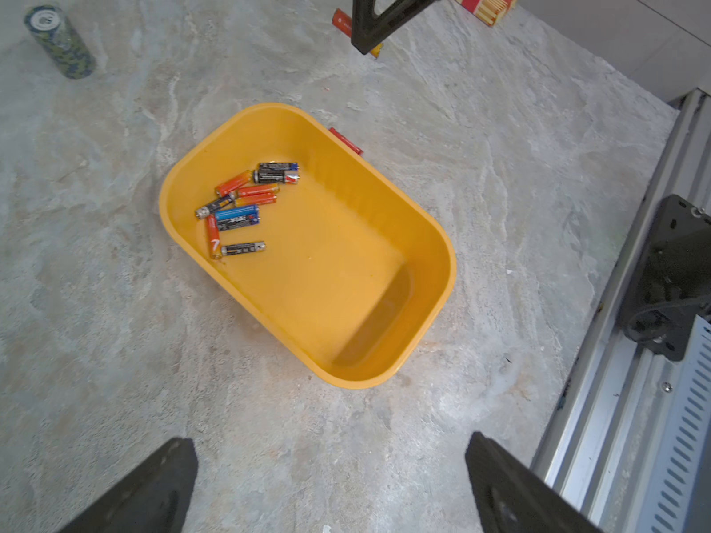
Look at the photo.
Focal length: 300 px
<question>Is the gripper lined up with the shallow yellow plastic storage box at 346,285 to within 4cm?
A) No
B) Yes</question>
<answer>A</answer>
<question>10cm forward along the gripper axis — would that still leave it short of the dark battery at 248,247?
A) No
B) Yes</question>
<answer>B</answer>
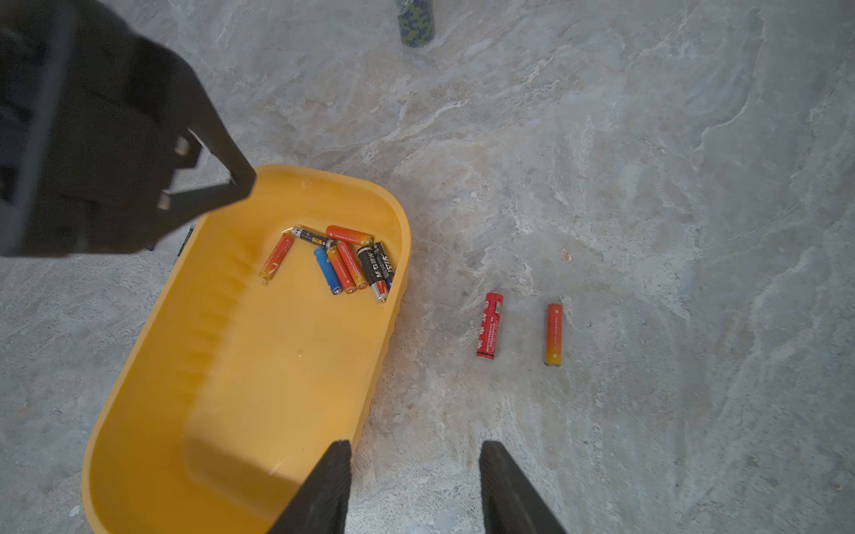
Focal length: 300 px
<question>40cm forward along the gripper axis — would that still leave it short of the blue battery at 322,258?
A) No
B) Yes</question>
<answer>A</answer>
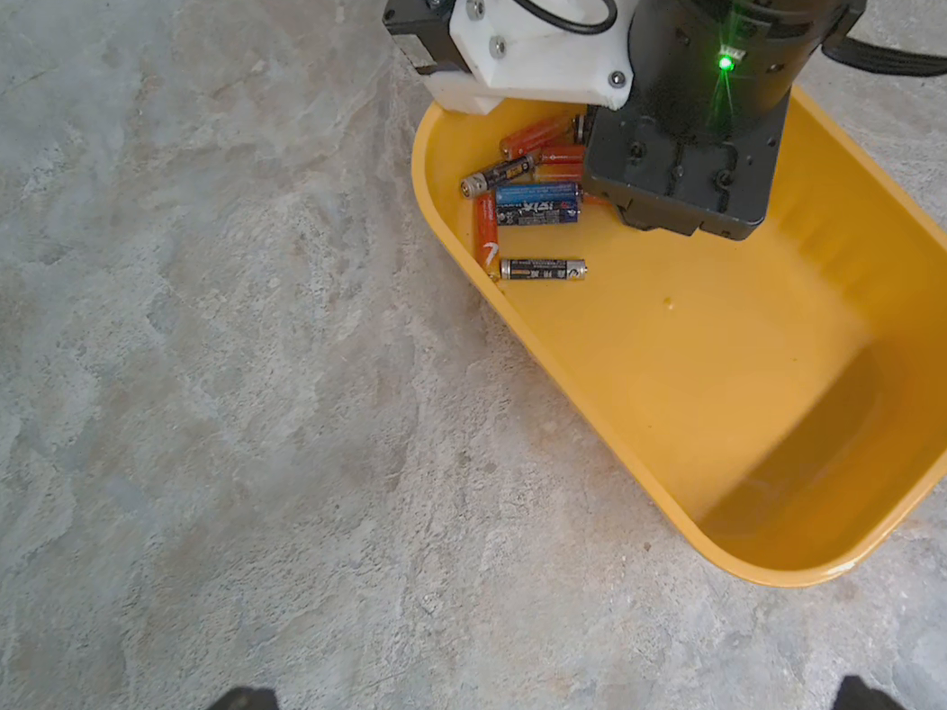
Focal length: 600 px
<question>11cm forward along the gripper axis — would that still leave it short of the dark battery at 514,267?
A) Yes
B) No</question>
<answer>A</answer>
